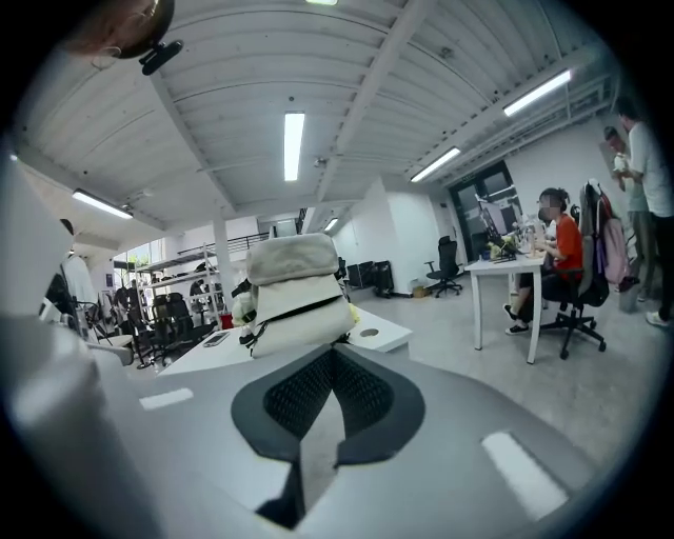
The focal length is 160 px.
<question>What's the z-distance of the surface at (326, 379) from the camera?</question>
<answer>0.09 metres</answer>
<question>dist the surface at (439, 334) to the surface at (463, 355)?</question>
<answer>0.49 metres</answer>
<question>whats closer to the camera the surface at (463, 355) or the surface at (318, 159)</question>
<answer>The surface at (463, 355)</answer>
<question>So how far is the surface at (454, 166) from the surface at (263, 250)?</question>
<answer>4.67 metres</answer>
